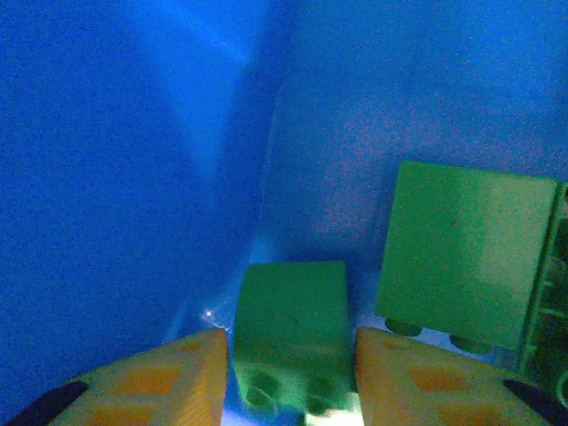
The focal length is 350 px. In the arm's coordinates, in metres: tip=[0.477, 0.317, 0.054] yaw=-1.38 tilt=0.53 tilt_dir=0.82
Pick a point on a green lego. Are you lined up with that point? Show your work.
Green lego: pixel (293, 357)
Spot straight below the gripper: (290, 345)
Offset right in the image ≈ 0.003 m
Offset up in the image ≈ 0.000 m
Image right, in the arm's axes = (cos(yaw), sin(yaw)) = (cos(-1.38), sin(-1.38)) = (0.190, -0.982)
Image up, in the arm's axes = (-sin(yaw), cos(yaw)) = (0.982, 0.190)
Move = offset right * image right + offset up * image up = 0.003 * (0.190, -0.982) + 0.000 * (0.982, 0.190) = (0.001, -0.003) m
Goal = tip + move = (0.477, 0.317) + (0.001, -0.003) = (0.478, 0.314) m
Distance to move = sqrt(0.001^2 + (-0.003)^2) = 0.003 m
Lined up (within 0.02 m)? 0.003 < 0.02, so yes
